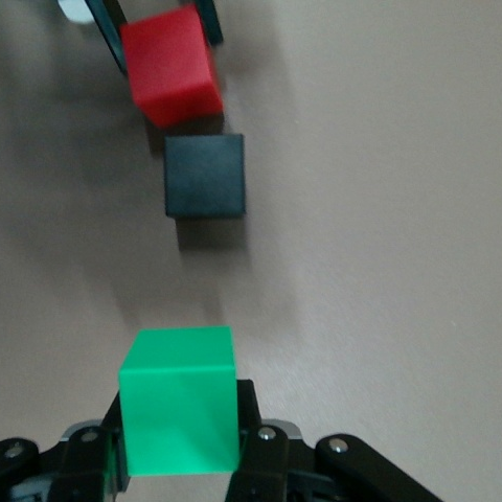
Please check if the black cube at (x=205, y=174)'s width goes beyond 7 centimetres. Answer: No.
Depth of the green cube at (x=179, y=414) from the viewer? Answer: About 11.5 centimetres.
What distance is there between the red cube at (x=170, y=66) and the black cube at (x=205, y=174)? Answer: About 5.1 centimetres.
